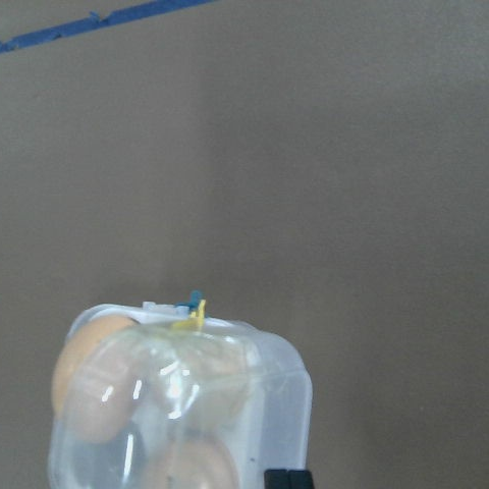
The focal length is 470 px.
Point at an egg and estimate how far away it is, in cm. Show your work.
Position in the image: (91, 333)
Opposite edges: (52, 392), (116, 315)
Apparent span = sqrt((116 - 52)^2 + (392 - 315)^2) = 100 px
Actual span: about 4.9 cm
Distance = focal length * actual span / apparent span = 470 * 4.9 / 100 = 23.0 cm
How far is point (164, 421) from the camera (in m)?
0.209
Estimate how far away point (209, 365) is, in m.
0.218
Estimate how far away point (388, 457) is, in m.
0.227
